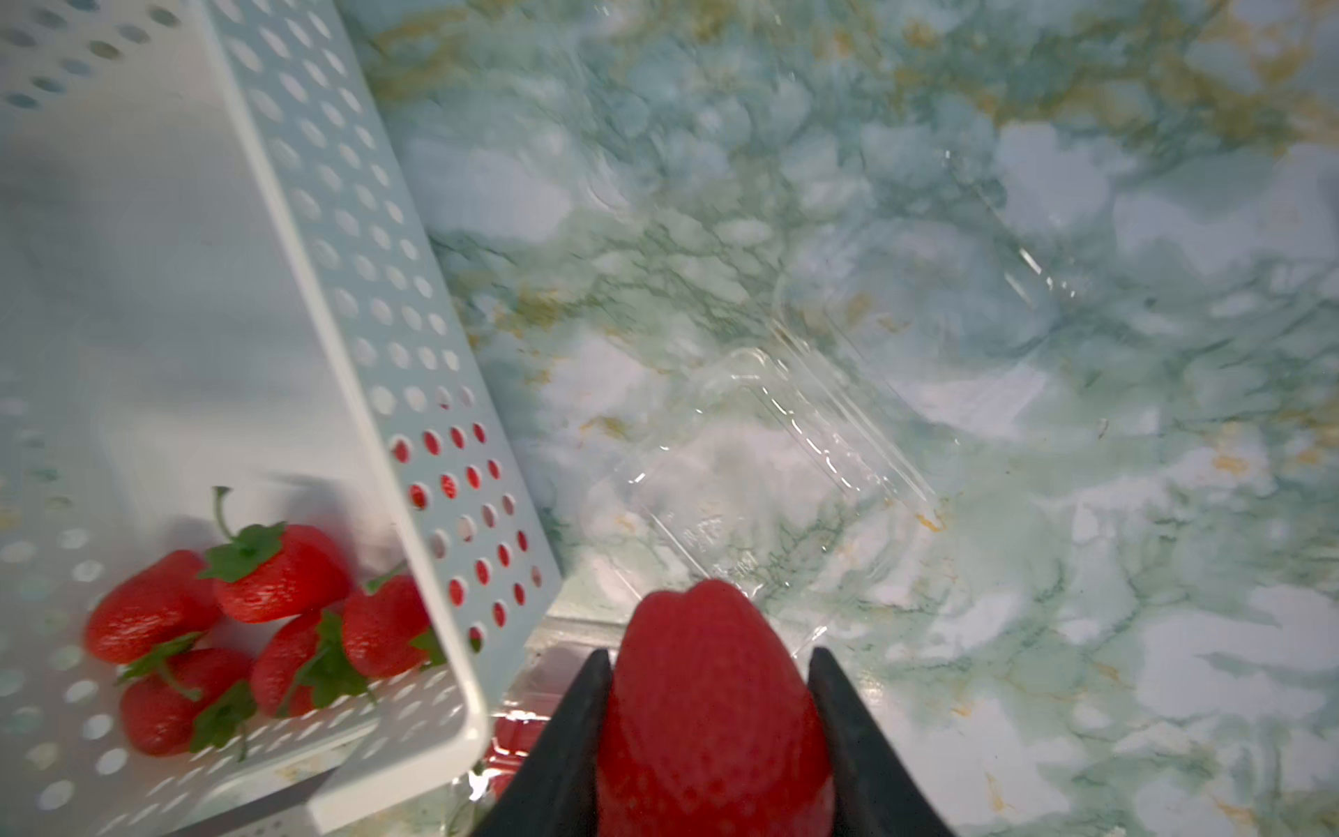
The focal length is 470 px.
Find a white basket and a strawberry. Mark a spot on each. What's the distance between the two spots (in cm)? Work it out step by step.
White basket: pixel (202, 172), depth ~ 21.9 cm
Strawberry: pixel (713, 748), depth ~ 6.6 cm
Gap in the image plane ~ 27.6 cm
Depth gap = 21.9 - 6.6 = 15.3 cm
Total distance = sqrt(gap in the image plane**2 + depth gap**2) = sqrt(27.6**2 + 15.3**2) = 31.6 cm
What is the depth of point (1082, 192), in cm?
19.8
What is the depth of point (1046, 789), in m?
0.21
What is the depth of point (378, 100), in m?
0.21
